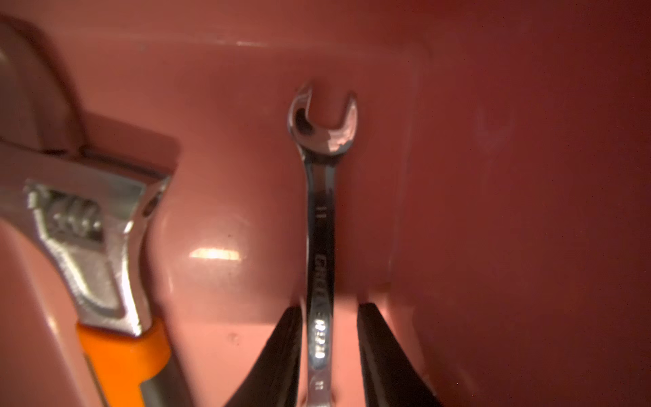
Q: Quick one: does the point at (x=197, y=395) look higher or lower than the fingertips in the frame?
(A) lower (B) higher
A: A
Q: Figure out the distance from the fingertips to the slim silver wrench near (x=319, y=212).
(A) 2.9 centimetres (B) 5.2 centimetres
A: B
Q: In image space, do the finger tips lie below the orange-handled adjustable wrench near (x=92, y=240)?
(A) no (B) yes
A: B
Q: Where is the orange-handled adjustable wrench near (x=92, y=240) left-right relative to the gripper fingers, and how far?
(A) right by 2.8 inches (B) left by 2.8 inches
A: B
